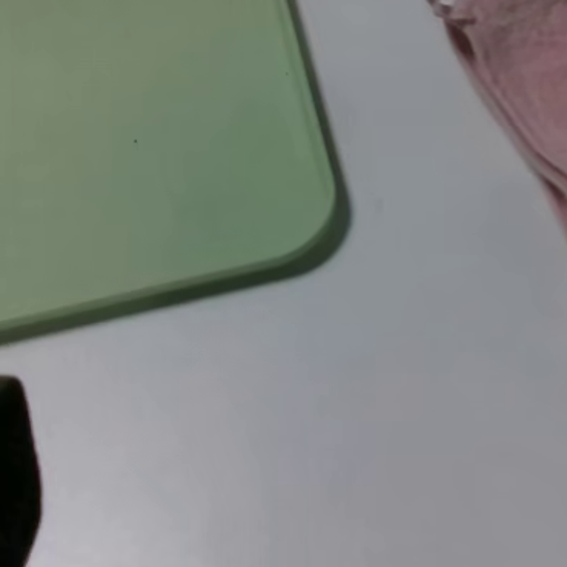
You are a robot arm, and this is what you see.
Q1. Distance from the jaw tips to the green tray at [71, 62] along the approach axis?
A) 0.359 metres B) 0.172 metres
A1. A

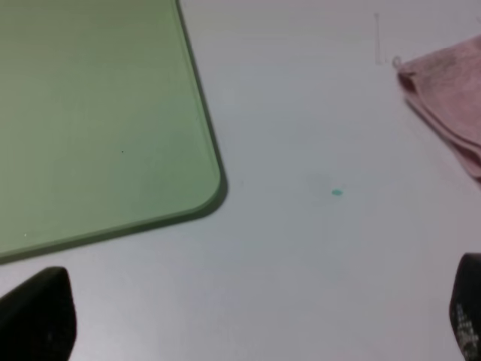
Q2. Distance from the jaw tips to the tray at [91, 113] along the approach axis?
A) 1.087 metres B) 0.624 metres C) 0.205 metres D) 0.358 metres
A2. D

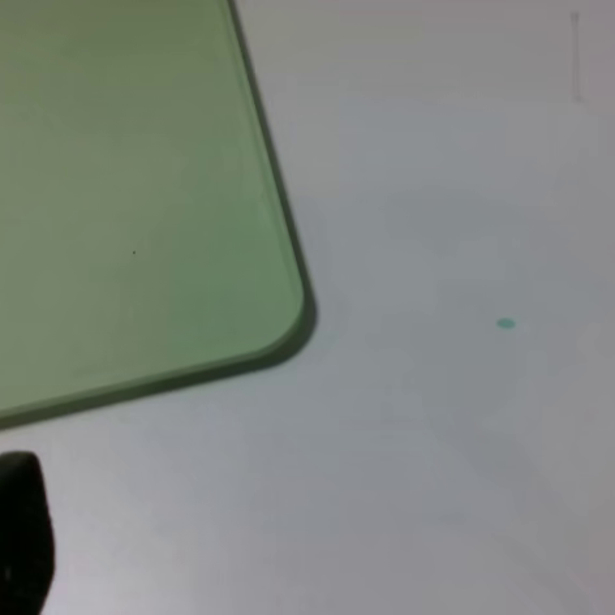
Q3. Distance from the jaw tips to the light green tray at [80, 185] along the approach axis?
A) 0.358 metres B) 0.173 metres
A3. A

